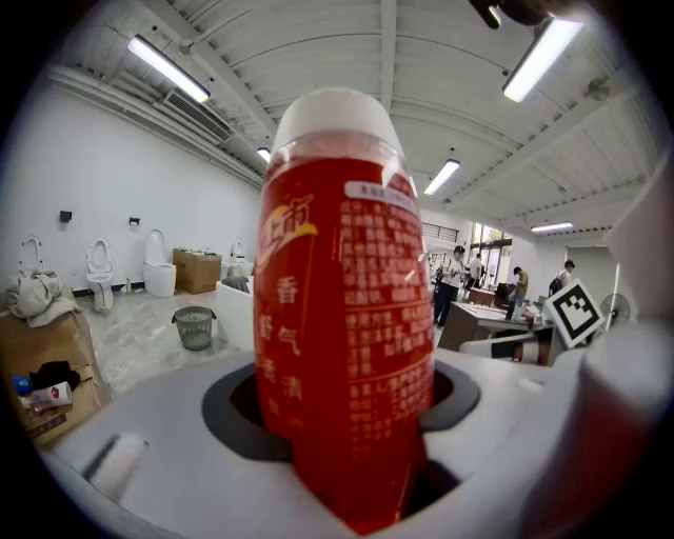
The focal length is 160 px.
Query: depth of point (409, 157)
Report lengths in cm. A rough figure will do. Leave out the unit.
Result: 222
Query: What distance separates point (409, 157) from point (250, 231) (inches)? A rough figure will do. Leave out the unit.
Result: 161
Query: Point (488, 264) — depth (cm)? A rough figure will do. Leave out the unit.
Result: 416
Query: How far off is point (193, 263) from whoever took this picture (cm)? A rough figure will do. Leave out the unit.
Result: 196
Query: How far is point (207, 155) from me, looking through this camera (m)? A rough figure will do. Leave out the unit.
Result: 2.05
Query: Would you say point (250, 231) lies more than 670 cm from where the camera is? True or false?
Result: false
